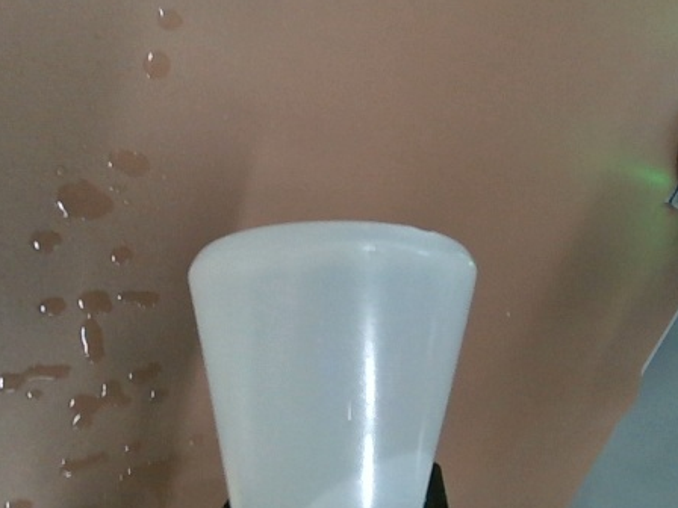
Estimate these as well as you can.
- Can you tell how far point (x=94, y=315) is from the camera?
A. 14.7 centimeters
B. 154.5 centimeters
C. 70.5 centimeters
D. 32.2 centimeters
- D
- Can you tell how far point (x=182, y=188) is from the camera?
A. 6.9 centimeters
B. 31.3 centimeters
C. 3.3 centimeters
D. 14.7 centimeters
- B
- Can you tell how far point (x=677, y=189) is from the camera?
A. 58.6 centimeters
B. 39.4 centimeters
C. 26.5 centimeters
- A
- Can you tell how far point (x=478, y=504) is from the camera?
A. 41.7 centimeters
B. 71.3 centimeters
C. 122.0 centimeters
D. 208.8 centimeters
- B
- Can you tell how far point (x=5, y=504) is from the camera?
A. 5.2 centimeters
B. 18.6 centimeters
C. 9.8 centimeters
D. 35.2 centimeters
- D
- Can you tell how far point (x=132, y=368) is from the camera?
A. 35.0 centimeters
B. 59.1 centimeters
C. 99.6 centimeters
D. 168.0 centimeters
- A
